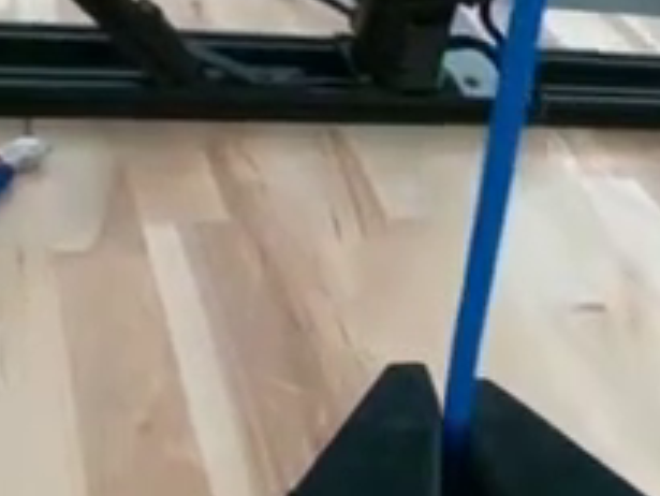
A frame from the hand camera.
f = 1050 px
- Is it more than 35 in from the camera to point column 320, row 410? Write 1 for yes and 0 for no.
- 0
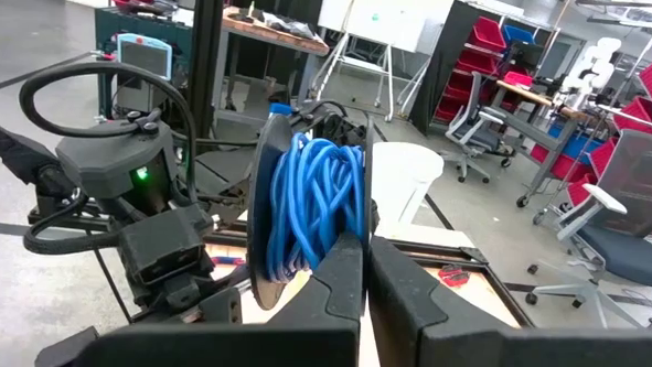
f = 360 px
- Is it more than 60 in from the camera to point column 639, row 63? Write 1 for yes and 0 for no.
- 1
